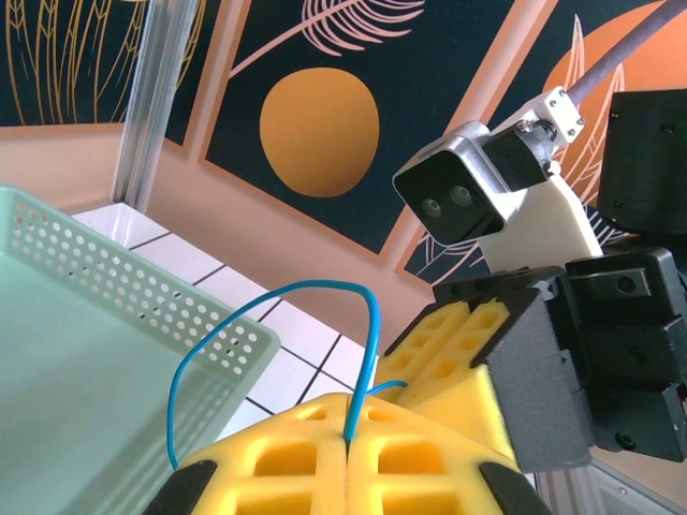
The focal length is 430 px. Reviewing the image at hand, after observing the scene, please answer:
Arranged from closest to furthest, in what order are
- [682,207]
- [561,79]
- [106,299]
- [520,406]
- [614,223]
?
[520,406]
[682,207]
[614,223]
[106,299]
[561,79]

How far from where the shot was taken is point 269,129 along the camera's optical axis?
611 millimetres

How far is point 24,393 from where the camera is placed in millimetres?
345

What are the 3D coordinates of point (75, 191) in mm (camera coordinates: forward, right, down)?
(609, -384, -99)

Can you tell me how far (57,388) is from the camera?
1.183ft

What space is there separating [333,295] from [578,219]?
0.515 metres

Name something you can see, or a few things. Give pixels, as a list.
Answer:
- blue cable [370,343]

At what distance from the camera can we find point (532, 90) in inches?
19.51

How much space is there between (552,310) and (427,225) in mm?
62

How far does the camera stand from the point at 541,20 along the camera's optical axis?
1.545ft

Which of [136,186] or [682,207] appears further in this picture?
[136,186]

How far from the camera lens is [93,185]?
63.8 cm

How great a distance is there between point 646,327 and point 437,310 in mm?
72

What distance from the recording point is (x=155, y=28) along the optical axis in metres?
0.579

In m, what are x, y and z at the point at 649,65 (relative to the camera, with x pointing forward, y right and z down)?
(0.454, 0.333, -0.209)

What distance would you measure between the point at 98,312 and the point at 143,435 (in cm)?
15.7

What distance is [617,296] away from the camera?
14.8 cm

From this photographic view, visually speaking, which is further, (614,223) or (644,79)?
(644,79)
